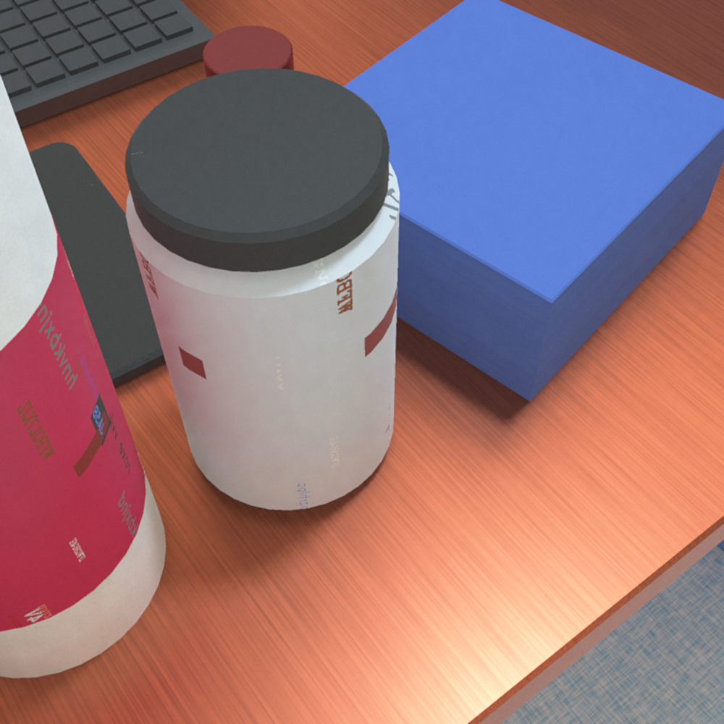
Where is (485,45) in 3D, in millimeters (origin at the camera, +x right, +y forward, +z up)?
(57, 443, 146)

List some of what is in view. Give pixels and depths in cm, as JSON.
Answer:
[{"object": "box", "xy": [533, 182], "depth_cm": 38.6}]

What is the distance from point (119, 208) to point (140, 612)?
0.204 meters

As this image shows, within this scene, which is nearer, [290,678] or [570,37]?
[290,678]

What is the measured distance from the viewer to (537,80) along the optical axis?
1.399 ft

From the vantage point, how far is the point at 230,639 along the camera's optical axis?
336 mm

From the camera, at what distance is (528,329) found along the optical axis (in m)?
0.367

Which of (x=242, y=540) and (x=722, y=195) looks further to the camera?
(x=722, y=195)

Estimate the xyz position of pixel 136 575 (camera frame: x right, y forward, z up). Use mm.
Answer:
(-76, 326, -72)

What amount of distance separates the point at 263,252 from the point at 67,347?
56 mm

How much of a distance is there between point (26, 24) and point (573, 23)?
31.3 centimetres

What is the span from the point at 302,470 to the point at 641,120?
21.0 centimetres

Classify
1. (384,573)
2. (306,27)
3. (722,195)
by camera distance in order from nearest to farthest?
(384,573), (722,195), (306,27)

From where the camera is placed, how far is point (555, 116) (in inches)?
16.19

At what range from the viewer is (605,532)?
360 mm

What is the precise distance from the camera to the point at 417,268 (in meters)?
0.391

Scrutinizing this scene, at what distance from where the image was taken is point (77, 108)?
51.9cm

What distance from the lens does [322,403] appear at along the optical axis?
1.023 ft
